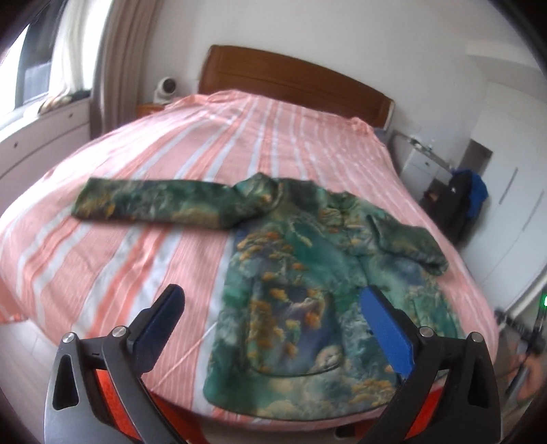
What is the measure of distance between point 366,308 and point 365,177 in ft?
3.585

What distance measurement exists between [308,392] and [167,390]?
0.180 meters

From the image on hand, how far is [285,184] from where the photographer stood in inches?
21.94

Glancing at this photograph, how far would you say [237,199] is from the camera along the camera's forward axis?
457 millimetres

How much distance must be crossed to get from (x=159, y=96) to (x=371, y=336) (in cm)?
227.5

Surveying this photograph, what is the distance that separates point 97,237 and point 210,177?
35.0 centimetres

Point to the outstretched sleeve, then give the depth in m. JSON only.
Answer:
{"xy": [150, 205], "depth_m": 0.359}

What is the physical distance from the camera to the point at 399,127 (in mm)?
1951

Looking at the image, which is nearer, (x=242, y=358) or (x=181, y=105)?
(x=242, y=358)

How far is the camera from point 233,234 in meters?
0.413

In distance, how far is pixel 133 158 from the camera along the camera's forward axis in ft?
1.693

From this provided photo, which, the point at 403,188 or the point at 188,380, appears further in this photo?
the point at 403,188

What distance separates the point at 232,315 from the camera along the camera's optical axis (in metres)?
0.259

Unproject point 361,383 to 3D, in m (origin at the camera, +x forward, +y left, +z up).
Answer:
(0.211, -0.124, -0.219)

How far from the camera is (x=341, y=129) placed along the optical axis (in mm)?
1659

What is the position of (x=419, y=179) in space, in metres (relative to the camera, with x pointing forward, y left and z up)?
(1.830, -1.586, 0.510)

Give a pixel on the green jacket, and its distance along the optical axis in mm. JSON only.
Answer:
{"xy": [308, 283], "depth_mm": 338}

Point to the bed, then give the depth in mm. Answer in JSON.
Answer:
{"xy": [144, 239], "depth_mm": 336}

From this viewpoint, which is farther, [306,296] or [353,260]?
[353,260]

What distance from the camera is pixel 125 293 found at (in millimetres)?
248
